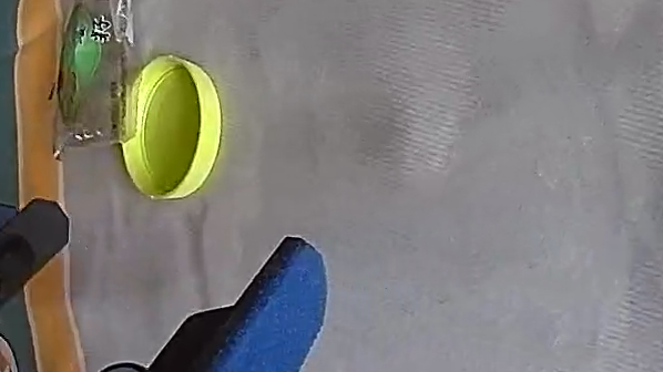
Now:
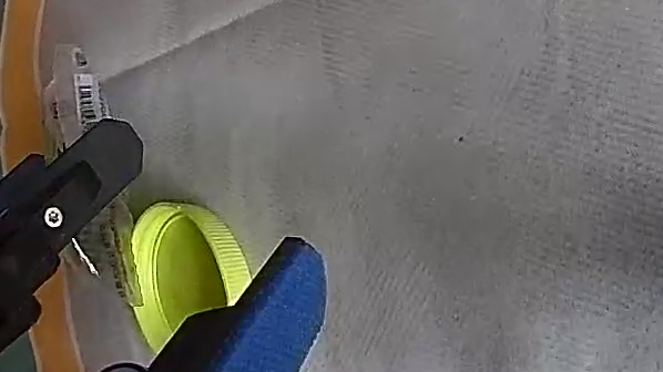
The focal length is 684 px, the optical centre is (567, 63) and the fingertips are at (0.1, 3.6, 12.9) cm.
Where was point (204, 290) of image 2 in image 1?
[185, 123]
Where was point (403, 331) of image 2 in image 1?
[321, 124]
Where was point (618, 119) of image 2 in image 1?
out of view
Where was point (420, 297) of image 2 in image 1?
[335, 95]
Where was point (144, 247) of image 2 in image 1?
[143, 88]
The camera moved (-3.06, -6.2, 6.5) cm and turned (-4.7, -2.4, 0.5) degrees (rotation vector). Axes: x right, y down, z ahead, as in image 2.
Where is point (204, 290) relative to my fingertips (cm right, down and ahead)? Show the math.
Same point in image 1: (185, 123)
Lens distortion: too large to triangulate
Depth ≈ 17.9 cm
Right of the camera ≈ -11.0 cm
Down from the camera ≈ 6.9 cm
From the fingertips = (right, down, depth) - fingertips = (-11.0, 6.9, 17.9) - (0.1, 3.6, 12.9) = (-11.1, 3.3, 5.0) cm
Would the fingertips close on that exact spot? no
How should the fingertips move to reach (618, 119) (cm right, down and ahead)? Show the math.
Same point in image 1: out of view, so can't triangulate
Depth ≈ 13.8 cm
Right of the camera = (x - centre x) × depth / focal length = (618 - 567) × 13.8 / 684 = 1.0 cm
Down from the camera = (y - centre y) × depth / focal length = (119 - 63) × 13.8 / 684 = 1.1 cm
From the fingertips = (right, down, depth) - fingertips = (1.0, 1.1, 13.8) - (0.1, 3.6, 12.9) = (0.9, -2.5, 0.9) cm
Would the fingertips close on that exact spot? no
